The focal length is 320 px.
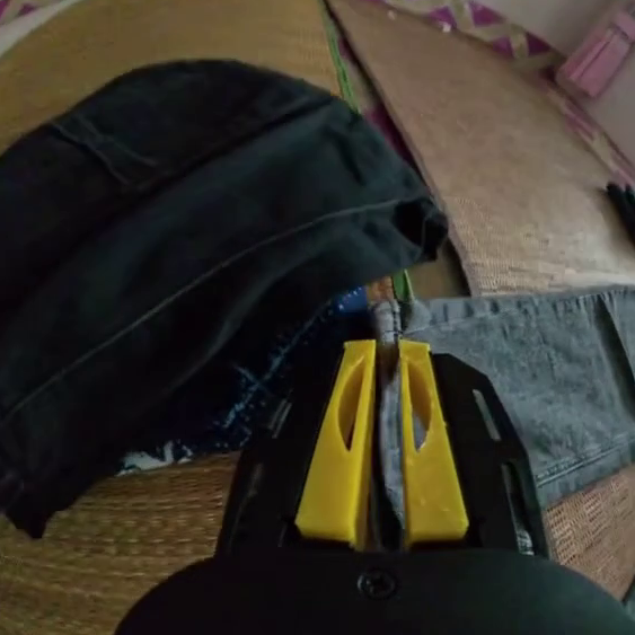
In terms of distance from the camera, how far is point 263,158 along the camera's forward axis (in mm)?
192

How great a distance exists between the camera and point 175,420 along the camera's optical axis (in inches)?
6.81

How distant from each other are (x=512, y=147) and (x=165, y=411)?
697 millimetres

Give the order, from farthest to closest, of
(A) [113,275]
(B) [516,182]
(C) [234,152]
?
(B) [516,182] → (C) [234,152] → (A) [113,275]

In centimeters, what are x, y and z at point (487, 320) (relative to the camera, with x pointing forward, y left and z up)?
(27.4, -16.1, -0.2)

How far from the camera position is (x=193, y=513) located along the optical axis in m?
0.17

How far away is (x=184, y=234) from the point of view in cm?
15.7

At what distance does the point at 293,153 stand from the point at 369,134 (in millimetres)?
91

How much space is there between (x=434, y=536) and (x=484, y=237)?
1.194ft

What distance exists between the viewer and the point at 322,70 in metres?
0.46

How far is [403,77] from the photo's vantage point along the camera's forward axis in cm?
53.6

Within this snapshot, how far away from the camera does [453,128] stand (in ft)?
1.54

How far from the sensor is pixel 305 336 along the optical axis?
0.645ft

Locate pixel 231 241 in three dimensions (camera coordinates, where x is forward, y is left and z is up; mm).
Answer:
(165, 46, 39)

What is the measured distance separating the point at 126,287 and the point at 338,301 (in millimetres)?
119

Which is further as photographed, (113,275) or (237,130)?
(237,130)

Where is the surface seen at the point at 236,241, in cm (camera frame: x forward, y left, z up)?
(16.6, 4.4, 3.9)

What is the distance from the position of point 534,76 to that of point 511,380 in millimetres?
1785

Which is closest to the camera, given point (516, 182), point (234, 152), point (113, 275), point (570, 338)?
point (113, 275)

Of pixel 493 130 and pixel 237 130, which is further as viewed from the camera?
pixel 493 130

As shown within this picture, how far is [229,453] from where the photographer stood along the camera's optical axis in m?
0.19

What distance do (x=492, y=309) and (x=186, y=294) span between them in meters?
0.27

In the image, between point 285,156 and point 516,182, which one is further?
point 516,182
